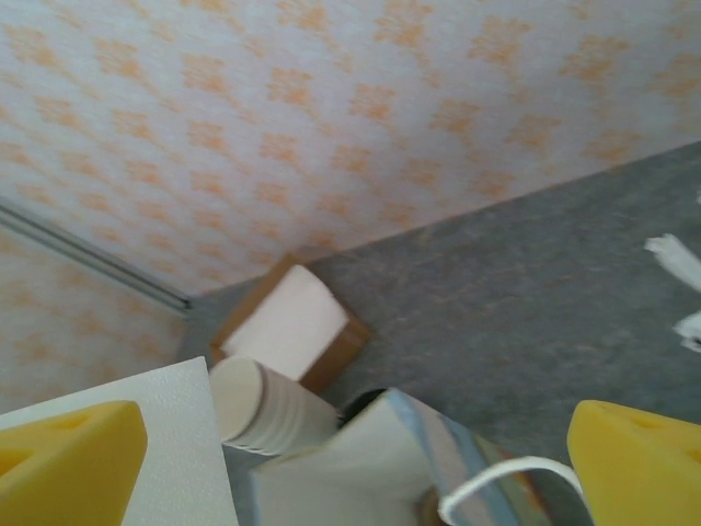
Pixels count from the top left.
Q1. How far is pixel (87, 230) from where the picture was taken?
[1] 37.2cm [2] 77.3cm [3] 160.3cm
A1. [2] 77.3cm

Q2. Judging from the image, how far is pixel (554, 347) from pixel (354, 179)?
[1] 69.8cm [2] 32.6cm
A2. [2] 32.6cm

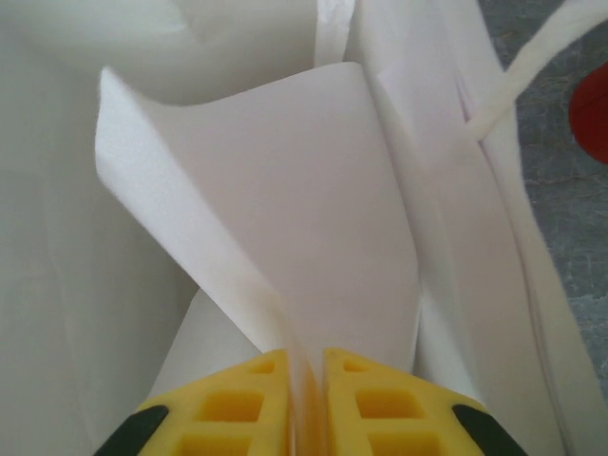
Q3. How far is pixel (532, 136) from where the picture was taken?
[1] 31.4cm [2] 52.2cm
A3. [1] 31.4cm

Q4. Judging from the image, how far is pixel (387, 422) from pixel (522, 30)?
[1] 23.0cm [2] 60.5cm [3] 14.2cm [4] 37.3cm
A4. [4] 37.3cm

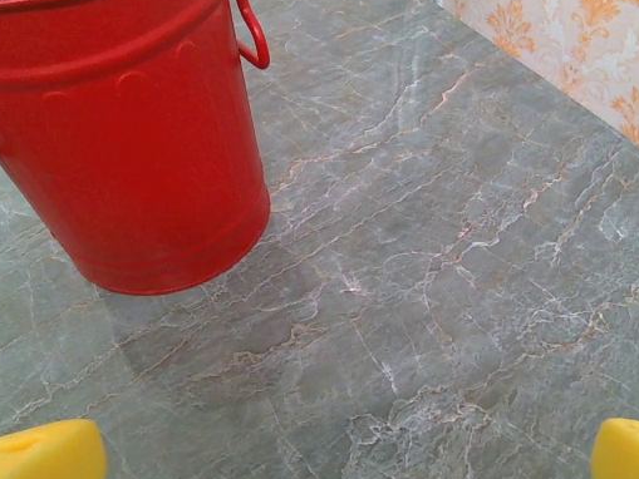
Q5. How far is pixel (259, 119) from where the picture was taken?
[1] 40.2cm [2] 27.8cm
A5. [2] 27.8cm

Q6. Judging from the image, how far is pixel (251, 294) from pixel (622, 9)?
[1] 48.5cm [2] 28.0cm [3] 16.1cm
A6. [2] 28.0cm

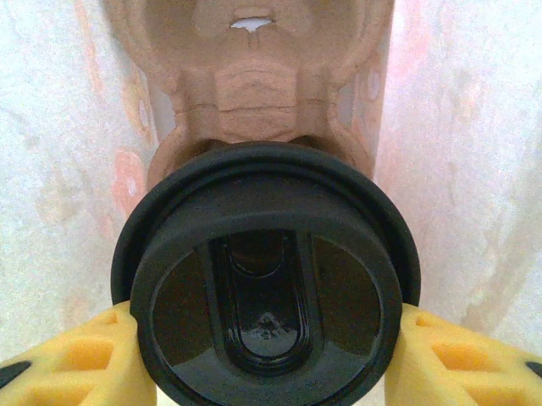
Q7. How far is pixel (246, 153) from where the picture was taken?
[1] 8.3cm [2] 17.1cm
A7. [1] 8.3cm

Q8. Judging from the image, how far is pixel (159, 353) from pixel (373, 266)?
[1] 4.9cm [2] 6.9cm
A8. [1] 4.9cm

